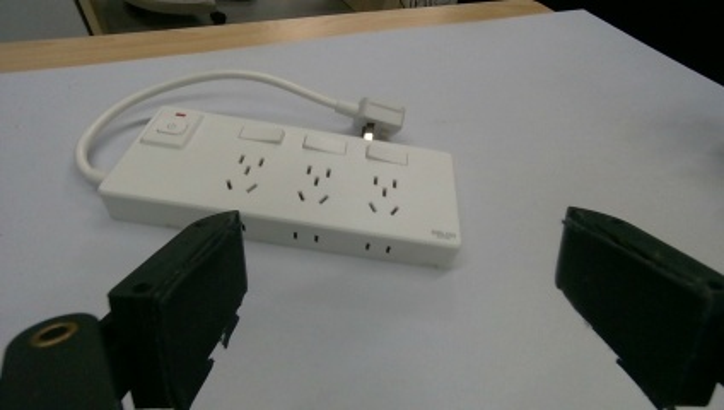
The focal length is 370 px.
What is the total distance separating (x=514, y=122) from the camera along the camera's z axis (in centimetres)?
36.0

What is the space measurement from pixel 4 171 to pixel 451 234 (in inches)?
11.37

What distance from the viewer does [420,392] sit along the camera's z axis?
0.19 metres

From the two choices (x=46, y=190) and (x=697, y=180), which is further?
(x=697, y=180)

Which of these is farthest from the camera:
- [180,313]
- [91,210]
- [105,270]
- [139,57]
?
[139,57]

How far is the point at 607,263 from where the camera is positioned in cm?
7.8

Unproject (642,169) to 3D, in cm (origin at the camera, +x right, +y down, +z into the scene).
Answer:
(25.8, -3.3, 33.8)

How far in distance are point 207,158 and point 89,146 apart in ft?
0.33

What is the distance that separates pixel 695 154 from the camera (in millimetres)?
367

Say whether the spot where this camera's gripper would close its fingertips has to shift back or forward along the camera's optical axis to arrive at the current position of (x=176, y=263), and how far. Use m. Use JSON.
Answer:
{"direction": "back", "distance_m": 0.045}

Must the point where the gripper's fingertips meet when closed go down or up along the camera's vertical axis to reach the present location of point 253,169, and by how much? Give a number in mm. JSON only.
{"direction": "up", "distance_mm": 30}

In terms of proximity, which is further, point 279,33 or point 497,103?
point 279,33

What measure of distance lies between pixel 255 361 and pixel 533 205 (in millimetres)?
226

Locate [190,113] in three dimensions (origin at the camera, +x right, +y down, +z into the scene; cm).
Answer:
(-12.1, -6.5, 26.0)

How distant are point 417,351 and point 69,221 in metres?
0.22

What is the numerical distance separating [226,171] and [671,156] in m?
0.41

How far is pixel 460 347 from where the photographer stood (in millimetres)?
205

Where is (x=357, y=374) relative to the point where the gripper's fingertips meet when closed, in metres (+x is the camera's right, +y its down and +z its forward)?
(-0.012, 0.079, 0.074)

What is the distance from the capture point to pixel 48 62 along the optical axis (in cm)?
35.3

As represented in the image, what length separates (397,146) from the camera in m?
0.27

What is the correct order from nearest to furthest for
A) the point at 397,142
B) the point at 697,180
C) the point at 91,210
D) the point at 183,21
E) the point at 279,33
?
1. the point at 91,210
2. the point at 397,142
3. the point at 697,180
4. the point at 279,33
5. the point at 183,21

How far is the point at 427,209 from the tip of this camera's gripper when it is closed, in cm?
12.5

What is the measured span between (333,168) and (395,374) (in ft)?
0.43

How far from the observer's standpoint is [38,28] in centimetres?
117.6

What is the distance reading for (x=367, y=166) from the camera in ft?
0.83

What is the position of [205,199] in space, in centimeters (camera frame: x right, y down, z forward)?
(-9.1, -0.4, 21.6)
